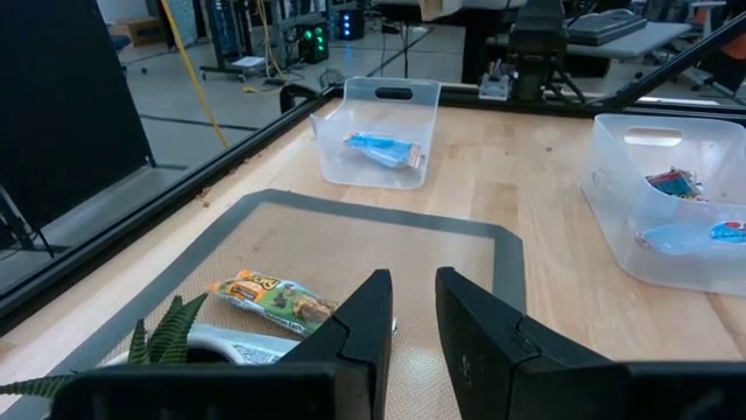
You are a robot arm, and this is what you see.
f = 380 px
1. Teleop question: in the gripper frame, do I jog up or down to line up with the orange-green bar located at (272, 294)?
down
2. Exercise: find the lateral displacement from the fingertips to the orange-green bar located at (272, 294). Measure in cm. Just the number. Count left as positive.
+8.5
